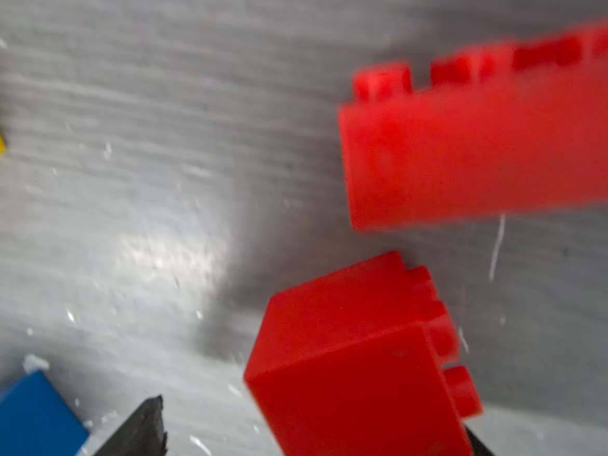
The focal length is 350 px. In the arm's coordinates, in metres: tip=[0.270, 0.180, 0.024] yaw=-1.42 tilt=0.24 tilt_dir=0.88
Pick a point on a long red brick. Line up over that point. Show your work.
Long red brick: at (573, 133)
Spot straight below the gripper: (300, 414)
Offset right in the image ≈ 0.043 m
Offset up in the image ≈ 0.072 m
Image right, in the arm's axes = (cos(yaw), sin(yaw)) = (cos(-1.42), sin(-1.42)) = (0.150, -0.989)
Image up, in the arm's axes = (-sin(yaw), cos(yaw)) = (0.989, 0.150)
Move = offset right × image right + offset up × image up = 0.043 × (0.150, -0.989) + 0.072 × (0.989, 0.150) = (0.078, -0.032) m
Target = tip + move = (0.270, 0.180) + (0.078, -0.032) = (0.348, 0.148) m
Length of the move = √(0.078² + (-0.032)²) = 0.084 m
Lined up before the move (within 0.02 m)? 0.084 ≥ 0.02, so no
